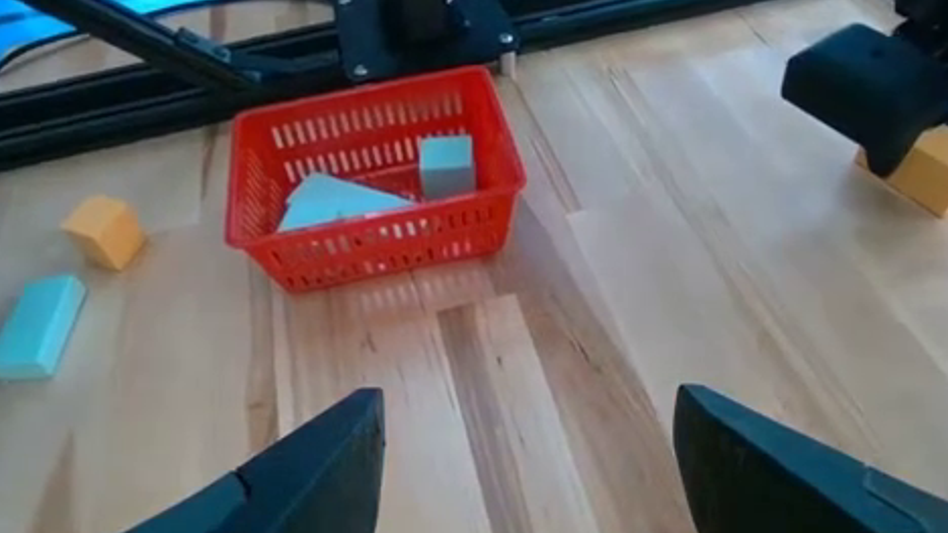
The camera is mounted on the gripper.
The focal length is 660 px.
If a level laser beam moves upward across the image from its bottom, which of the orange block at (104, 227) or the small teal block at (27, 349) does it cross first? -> the small teal block
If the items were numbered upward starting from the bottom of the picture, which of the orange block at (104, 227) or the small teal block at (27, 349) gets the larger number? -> the orange block
